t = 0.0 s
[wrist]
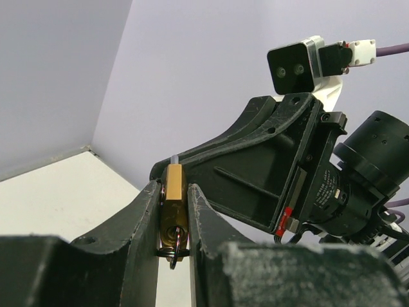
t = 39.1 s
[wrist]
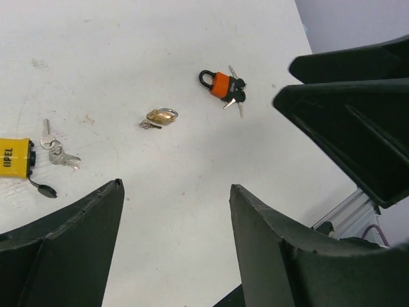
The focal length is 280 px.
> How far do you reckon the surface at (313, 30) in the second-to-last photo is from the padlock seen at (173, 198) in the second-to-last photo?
707 millimeters.
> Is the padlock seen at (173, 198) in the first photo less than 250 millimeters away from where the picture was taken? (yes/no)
Yes.
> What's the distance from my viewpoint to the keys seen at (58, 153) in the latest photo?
360 millimeters.
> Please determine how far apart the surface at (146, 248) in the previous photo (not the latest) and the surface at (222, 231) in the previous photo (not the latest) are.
24 millimeters.
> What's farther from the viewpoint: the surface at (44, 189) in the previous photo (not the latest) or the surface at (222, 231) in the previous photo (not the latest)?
The surface at (44, 189) in the previous photo (not the latest).
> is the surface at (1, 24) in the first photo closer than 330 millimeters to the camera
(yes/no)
No.
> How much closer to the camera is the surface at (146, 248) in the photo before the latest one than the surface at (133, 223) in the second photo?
320 millimeters.
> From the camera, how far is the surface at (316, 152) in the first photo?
192 millimeters.
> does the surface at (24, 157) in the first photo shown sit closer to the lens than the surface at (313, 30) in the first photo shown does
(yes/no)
No.
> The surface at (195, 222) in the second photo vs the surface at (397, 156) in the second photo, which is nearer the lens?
The surface at (397, 156) in the second photo.
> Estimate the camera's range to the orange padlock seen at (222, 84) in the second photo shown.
511 millimeters.
